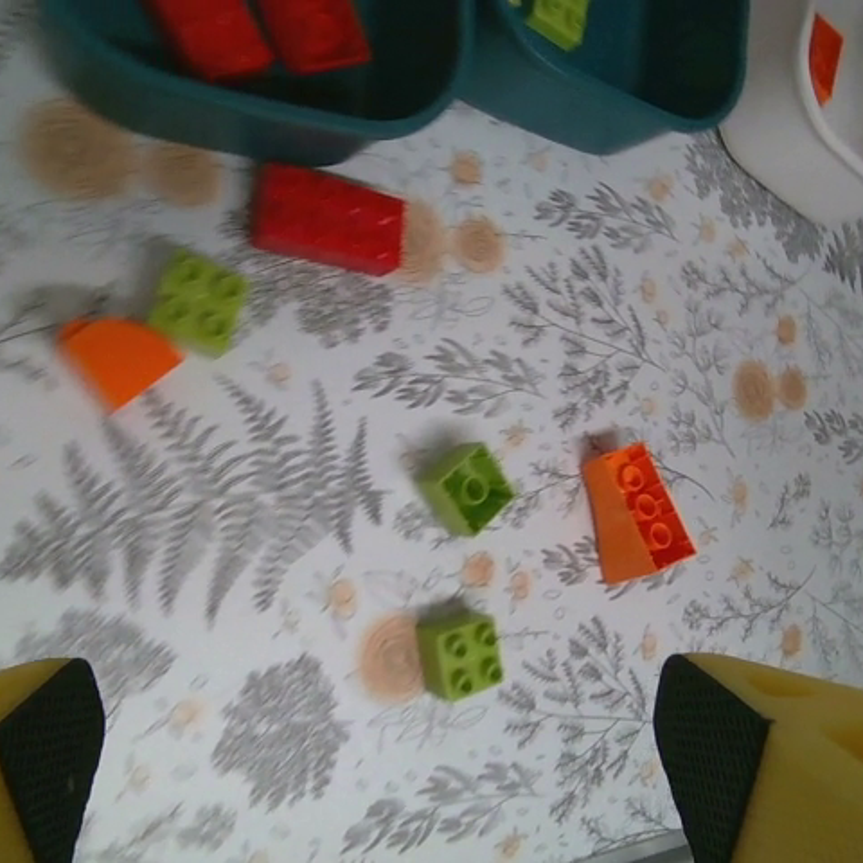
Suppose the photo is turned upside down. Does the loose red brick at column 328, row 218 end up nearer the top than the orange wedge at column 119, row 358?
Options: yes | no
no
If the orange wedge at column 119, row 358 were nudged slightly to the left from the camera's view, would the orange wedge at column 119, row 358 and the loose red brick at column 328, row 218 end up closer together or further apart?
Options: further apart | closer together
further apart
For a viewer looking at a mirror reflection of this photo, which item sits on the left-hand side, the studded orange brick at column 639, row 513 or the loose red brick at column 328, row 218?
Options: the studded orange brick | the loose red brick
the studded orange brick
